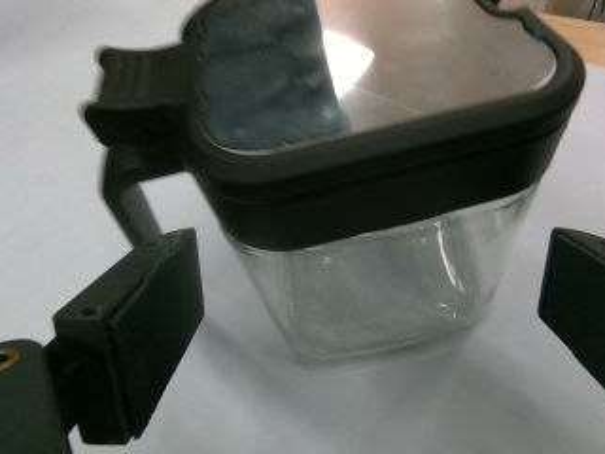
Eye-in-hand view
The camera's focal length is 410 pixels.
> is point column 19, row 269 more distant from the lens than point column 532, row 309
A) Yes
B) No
A) Yes
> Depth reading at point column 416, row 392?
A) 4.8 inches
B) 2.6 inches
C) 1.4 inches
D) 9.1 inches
A) 4.8 inches
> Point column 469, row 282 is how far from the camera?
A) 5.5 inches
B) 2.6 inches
A) 5.5 inches
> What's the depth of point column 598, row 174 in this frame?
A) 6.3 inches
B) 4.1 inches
A) 6.3 inches
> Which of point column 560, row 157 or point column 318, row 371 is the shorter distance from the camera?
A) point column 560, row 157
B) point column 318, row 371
B) point column 318, row 371
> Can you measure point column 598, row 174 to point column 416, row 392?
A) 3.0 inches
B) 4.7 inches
B) 4.7 inches
